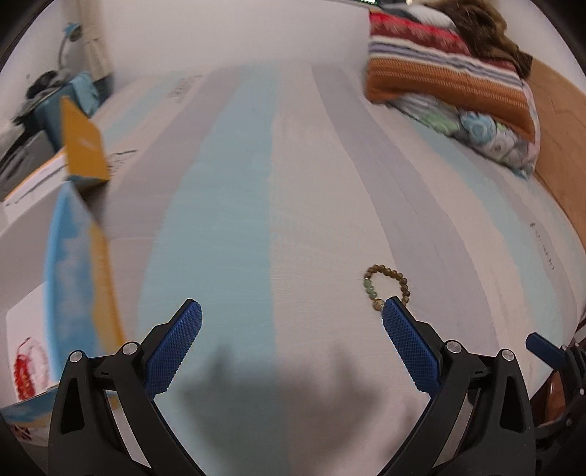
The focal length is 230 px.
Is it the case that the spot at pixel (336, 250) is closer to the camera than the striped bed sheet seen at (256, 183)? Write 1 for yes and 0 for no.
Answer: 1
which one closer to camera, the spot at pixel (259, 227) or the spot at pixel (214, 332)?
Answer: the spot at pixel (214, 332)
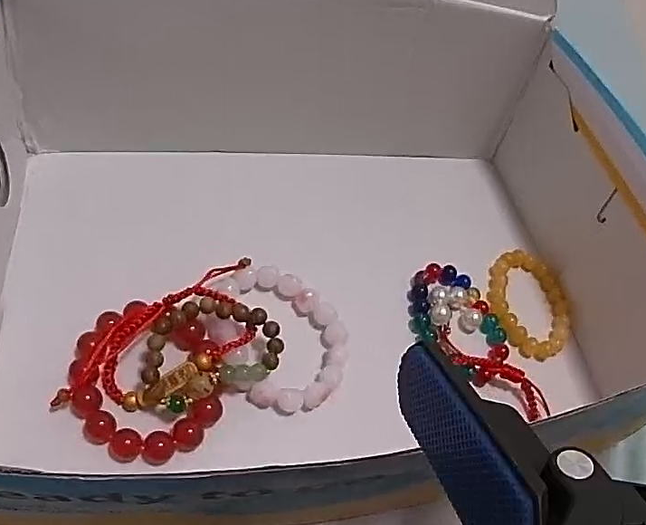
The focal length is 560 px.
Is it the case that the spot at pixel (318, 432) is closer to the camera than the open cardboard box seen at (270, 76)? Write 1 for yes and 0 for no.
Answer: 1
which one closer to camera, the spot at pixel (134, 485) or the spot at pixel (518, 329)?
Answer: the spot at pixel (134, 485)
